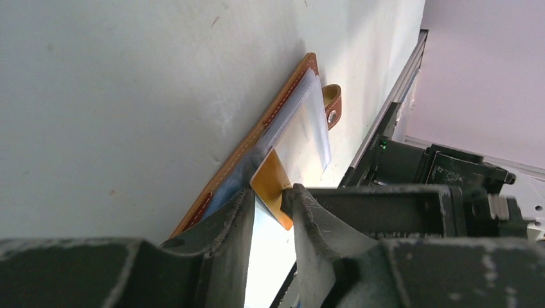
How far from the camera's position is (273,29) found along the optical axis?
0.434 feet

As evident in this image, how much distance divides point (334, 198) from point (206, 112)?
0.08 meters

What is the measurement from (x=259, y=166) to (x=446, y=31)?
0.56 meters

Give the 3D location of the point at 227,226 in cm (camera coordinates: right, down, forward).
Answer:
(-1.5, 2.2, 8.6)

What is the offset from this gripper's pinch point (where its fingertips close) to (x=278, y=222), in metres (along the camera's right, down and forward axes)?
(0.005, 0.032, 0.054)

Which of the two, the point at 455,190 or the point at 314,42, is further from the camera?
the point at 314,42

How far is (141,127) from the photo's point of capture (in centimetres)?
8.9

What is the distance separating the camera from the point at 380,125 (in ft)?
1.31

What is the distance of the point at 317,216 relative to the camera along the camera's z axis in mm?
95

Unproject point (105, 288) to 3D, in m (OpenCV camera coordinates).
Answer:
(-0.018, 0.015, 0.030)

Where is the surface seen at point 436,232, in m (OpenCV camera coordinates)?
(0.078, 0.037, 0.131)

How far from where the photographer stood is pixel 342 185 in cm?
32.8

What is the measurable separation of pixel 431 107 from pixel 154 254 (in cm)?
72.4

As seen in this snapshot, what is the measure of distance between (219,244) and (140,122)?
4.8cm

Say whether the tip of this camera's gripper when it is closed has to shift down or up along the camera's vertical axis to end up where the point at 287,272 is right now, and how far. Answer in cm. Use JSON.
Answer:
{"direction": "down", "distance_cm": 9.1}

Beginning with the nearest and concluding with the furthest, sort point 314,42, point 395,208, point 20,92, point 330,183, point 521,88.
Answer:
point 20,92 → point 395,208 → point 314,42 → point 330,183 → point 521,88

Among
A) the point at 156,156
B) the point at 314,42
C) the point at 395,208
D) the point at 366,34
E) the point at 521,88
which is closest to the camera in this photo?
the point at 156,156

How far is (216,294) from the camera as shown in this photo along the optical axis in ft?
0.20

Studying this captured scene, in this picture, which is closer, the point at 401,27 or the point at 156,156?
the point at 156,156

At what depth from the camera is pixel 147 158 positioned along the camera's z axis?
0.310 ft

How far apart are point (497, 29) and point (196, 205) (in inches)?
23.61

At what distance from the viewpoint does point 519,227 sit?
0.11 m

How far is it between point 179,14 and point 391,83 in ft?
1.24

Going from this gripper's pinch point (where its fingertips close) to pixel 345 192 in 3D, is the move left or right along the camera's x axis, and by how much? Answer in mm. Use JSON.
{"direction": "right", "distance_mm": 39}

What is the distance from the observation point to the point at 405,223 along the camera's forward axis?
138mm

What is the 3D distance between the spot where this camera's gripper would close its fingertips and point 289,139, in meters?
0.04

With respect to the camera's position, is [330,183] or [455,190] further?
[330,183]
